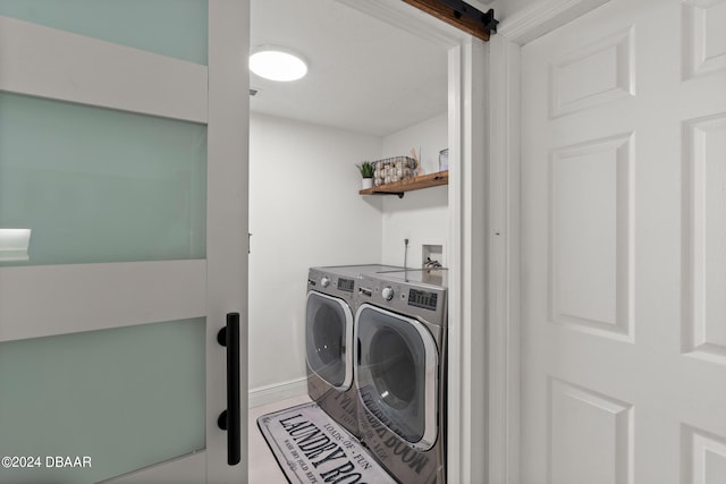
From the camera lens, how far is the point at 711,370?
0.87m

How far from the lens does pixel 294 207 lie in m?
2.76

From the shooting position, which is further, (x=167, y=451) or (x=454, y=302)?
(x=454, y=302)

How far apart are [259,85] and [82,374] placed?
190cm

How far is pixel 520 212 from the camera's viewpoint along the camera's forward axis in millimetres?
1319

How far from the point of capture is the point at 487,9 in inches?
52.6

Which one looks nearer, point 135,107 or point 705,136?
point 135,107

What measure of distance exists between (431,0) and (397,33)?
41 centimetres

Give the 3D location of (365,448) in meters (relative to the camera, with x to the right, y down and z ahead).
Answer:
(0.02, 1.25, 2.01)

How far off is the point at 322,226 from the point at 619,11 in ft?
7.38

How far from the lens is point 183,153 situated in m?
0.78

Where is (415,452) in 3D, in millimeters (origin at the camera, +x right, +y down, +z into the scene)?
(256, 1025, 1619)

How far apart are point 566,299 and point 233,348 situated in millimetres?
1104

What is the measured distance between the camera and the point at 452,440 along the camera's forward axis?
1.37m

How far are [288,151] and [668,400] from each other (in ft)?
8.52

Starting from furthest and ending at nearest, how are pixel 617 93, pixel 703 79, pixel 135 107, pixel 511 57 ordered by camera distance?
pixel 511 57, pixel 617 93, pixel 703 79, pixel 135 107

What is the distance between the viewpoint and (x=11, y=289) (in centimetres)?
61

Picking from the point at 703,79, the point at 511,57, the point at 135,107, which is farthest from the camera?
the point at 511,57

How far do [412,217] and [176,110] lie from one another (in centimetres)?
223

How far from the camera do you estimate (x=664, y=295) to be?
3.12 feet

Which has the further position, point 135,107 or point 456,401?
point 456,401

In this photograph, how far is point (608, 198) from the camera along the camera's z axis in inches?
42.2

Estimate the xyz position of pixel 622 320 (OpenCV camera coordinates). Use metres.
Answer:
(0.81, 0.25, 1.04)
